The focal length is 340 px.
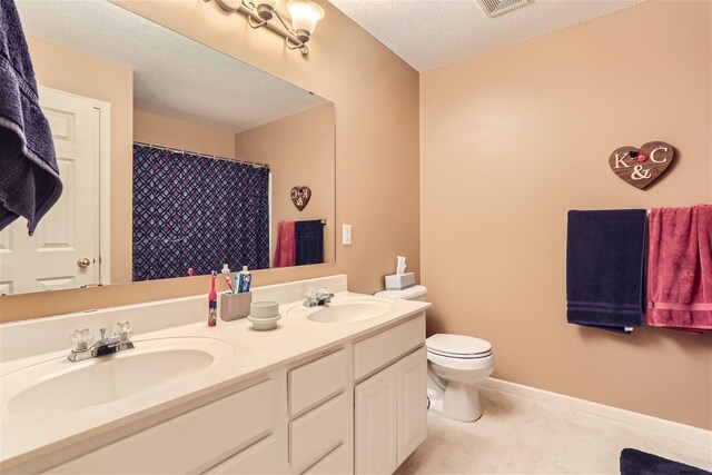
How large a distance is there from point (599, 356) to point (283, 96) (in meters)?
2.42

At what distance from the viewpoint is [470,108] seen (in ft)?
8.38

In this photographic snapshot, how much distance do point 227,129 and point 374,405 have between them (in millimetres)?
1286

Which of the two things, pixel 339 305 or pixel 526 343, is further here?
pixel 526 343

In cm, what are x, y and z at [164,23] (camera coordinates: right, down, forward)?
(-70, -78, 123)

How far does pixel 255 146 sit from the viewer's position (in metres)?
1.53

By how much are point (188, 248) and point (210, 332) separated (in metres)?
0.35

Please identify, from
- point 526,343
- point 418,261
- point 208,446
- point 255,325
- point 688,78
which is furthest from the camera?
point 418,261

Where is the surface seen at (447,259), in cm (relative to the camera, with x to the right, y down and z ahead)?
(73, 18, 268)

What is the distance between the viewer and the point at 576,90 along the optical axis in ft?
7.11

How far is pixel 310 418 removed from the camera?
1041mm

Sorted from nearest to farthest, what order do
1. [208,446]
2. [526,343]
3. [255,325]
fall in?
1. [208,446]
2. [255,325]
3. [526,343]

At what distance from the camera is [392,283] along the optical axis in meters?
2.32

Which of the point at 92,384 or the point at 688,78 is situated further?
the point at 688,78

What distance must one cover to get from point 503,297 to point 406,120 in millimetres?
1514

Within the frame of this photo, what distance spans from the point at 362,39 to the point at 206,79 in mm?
1194

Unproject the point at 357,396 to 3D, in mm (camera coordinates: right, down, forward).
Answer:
(6, 585, 1237)

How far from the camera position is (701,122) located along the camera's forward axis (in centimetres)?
182

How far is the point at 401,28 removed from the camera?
2172mm

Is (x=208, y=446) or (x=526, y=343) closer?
(x=208, y=446)

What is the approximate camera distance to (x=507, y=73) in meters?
2.40

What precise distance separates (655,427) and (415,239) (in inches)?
72.0

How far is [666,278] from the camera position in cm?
181
